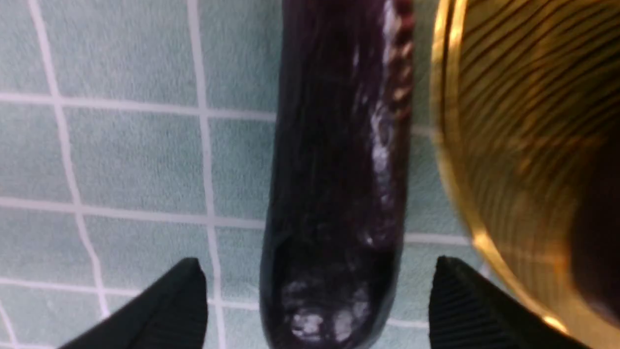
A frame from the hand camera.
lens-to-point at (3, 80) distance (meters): 0.142
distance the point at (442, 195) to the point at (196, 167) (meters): 0.080
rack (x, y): not in this picture
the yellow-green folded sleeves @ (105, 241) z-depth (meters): not in view
